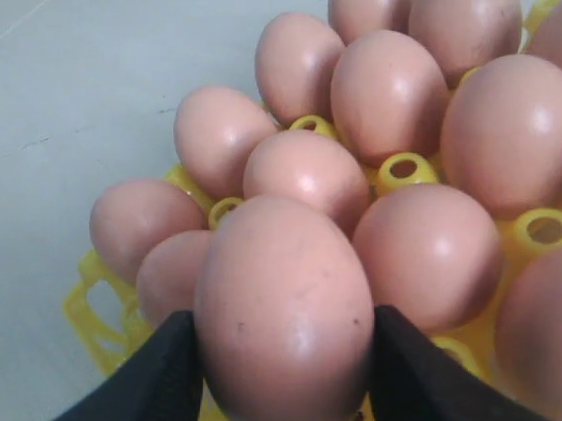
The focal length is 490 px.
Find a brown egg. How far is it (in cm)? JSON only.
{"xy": [284, 322], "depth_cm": 9.4}
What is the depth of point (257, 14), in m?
0.368
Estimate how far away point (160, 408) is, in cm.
8.6
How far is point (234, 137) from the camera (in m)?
0.190
